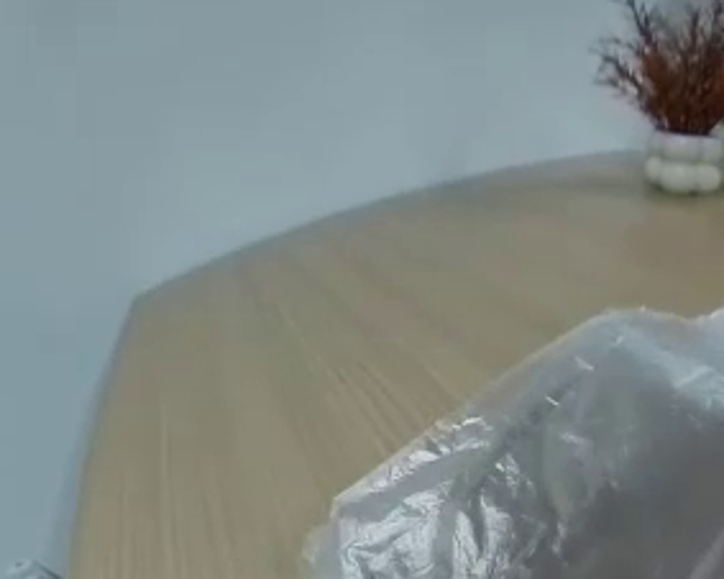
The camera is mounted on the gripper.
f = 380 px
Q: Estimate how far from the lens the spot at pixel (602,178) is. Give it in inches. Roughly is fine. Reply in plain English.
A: The depth is 22 inches.
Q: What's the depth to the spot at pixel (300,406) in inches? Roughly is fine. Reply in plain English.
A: Approximately 9 inches.
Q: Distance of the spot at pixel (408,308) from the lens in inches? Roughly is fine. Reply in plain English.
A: Approximately 12 inches.
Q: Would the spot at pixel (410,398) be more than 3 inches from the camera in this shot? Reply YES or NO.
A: YES
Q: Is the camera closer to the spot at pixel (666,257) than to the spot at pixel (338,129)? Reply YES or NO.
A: YES
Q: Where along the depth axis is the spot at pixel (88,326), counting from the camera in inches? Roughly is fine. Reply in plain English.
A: Estimated at 23 inches.
